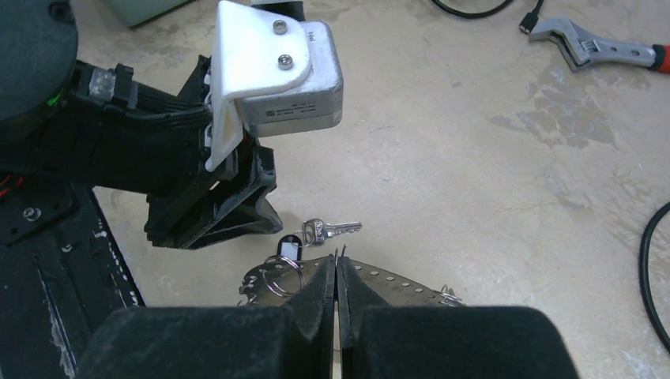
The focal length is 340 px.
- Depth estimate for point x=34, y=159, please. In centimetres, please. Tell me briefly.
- In this image, the depth of point x=34, y=159 is roughly 14.3cm.
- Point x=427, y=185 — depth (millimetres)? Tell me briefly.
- The estimated depth of point x=427, y=185 from the camera is 320mm.
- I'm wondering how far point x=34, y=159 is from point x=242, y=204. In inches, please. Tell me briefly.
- A straight line from point x=242, y=204 to point x=34, y=159 would be 3.6in long.
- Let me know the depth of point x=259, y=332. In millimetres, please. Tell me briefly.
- Seen from the camera, point x=259, y=332 lies at a depth of 33mm.
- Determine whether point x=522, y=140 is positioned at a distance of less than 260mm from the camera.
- No.
